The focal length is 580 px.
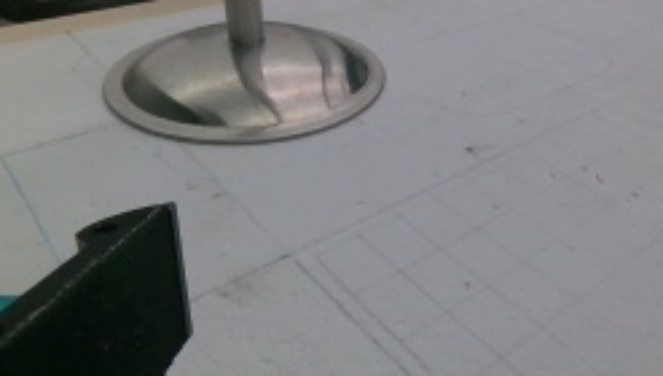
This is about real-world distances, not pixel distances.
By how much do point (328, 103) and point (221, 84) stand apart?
0.185 ft

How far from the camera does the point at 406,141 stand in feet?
0.908

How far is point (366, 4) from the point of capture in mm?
443

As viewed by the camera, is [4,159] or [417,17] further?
[417,17]

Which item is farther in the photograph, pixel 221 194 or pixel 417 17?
pixel 417 17

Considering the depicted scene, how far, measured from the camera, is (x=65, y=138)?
283 millimetres

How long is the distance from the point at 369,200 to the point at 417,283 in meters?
0.051

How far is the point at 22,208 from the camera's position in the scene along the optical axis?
0.241 meters

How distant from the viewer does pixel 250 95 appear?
0.302 m

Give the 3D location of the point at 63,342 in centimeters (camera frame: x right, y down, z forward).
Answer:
(-2.9, 1.7, 6.7)

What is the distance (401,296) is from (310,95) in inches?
5.62

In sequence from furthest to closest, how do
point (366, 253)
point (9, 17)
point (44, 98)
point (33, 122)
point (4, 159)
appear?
point (9, 17)
point (44, 98)
point (33, 122)
point (4, 159)
point (366, 253)

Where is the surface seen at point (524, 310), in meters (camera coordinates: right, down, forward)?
(0.065, 0.041, 0.188)

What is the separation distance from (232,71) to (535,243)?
0.185 meters

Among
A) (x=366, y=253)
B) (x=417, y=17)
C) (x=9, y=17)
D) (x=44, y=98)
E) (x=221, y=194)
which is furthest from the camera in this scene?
(x=9, y=17)

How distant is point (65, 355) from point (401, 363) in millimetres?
121

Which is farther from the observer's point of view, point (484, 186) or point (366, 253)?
point (484, 186)

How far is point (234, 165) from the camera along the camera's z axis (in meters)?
0.263

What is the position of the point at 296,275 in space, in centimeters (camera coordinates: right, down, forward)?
(-1.1, 3.0, 20.5)

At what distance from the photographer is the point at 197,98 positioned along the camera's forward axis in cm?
30.3

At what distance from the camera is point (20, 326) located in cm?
6.1

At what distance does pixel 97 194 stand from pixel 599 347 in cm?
19.7

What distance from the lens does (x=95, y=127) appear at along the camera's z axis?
290mm
